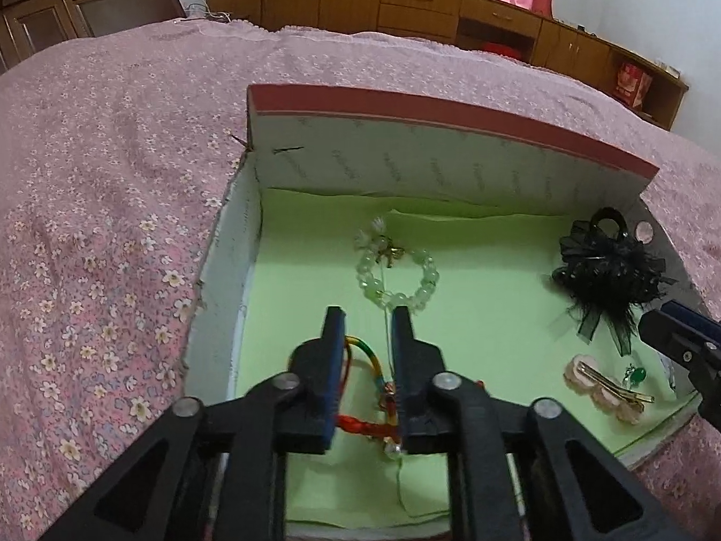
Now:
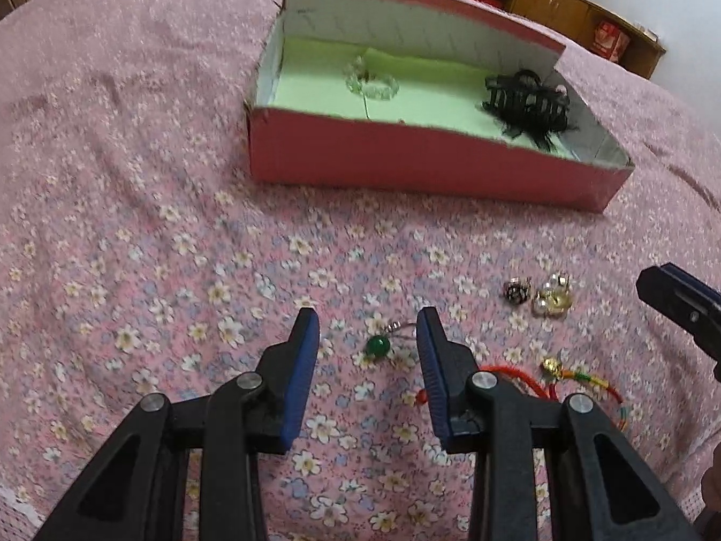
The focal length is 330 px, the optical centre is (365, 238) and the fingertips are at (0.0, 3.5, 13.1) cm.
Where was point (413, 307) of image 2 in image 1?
out of view
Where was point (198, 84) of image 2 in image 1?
[138, 285]
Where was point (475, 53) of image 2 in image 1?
[544, 193]
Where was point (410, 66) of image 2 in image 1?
[454, 225]
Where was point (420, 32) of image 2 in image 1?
[467, 172]
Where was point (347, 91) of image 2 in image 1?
[360, 295]
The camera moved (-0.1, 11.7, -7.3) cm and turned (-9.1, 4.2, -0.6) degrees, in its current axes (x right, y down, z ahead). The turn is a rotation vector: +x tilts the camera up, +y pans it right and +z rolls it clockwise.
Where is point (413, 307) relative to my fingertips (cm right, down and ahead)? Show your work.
In image 1: out of view, so can't triangulate
Depth ≈ 14.3 cm
Right of the camera = (x − centre x) × depth ÷ focal length = (413 − 365) × 14.3 ÷ 330 = 2.1 cm
Down from the camera = (y − centre y) × depth ÷ focal length = (307 − 238) × 14.3 ÷ 330 = 3.0 cm
Offset = (right, down, depth) − fingertips = (2.1, 3.0, 14.3) − (0.0, 3.5, 13.1) = (2.1, -0.5, 1.2) cm
Is that point where the fingertips would close? maybe
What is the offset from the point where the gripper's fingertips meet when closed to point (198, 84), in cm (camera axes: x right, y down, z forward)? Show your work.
In image 1: (138, 285)
Lens distortion: too large to triangulate
Depth ≈ 20.9 cm
Right of the camera ≈ -12.7 cm
Down from the camera ≈ -11.7 cm
Offset = (right, down, depth) − fingertips = (-12.7, -11.7, 20.9) − (0.0, 3.5, 13.1) = (-12.7, -15.2, 7.8) cm
Is that point where the fingertips would close? no
